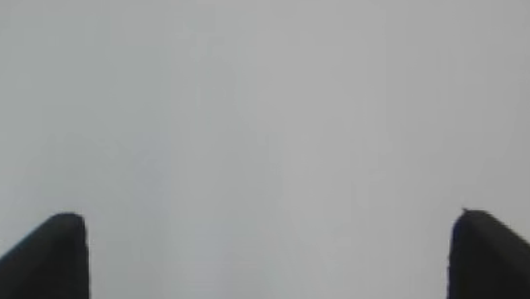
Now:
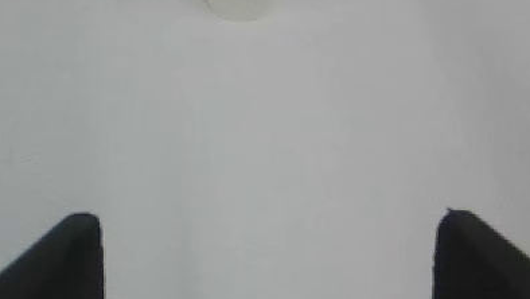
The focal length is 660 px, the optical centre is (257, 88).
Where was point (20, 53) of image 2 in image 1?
out of view
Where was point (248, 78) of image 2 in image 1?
[327, 18]
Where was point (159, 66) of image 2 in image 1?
[238, 3]
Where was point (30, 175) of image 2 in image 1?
[107, 97]
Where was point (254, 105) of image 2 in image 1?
[333, 44]
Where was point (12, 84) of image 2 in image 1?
[94, 12]
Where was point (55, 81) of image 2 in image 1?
[136, 12]
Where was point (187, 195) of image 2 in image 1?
[261, 126]
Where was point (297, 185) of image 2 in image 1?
[375, 123]
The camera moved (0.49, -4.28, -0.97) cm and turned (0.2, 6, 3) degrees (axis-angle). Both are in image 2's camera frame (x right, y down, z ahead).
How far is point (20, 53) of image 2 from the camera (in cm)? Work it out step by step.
Match in image 1: out of view, so can't triangulate
Estimated depth ≈ 48.9 cm
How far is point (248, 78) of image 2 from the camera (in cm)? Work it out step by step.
Match in image 1: (327, 18)
Lens distortion: small
Without the rotation = (327, 18) rotated by (-0.2, -6, -3) degrees = (254, 19)
Parallax in y = 19 − 78 = -59 px
Pixels from centre = 19 − 88 = -69 px
Depth = (focal length × move down − pixels from centre × move ahead) / parallax = (660 × (-4.28) − (-69) × (-0.97)) / (-59) = (-2824.8 − 66.93) / (-59) = -2891.73 / (-59) = 49.0 cm
